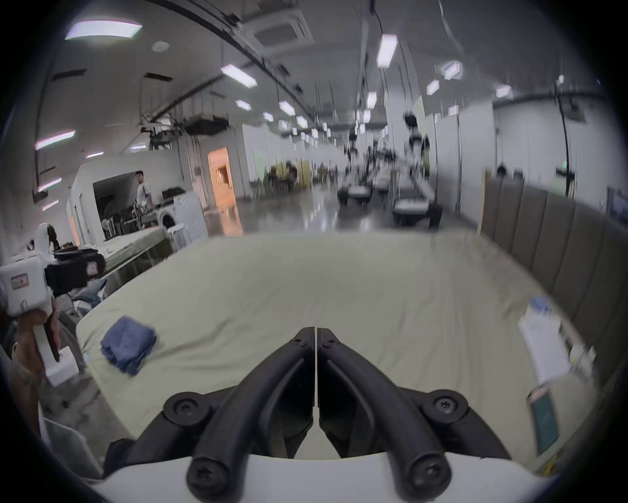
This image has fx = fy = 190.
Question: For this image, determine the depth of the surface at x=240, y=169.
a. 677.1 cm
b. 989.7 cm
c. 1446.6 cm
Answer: a. 677.1 cm

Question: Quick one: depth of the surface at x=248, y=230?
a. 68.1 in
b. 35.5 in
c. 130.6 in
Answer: c. 130.6 in

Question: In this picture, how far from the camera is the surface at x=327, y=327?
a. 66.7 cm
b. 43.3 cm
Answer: b. 43.3 cm

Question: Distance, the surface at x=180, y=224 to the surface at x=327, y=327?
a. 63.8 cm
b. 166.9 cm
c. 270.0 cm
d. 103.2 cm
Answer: c. 270.0 cm

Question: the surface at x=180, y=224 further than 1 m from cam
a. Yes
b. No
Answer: a. Yes

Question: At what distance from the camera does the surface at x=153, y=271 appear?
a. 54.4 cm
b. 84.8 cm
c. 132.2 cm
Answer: b. 84.8 cm

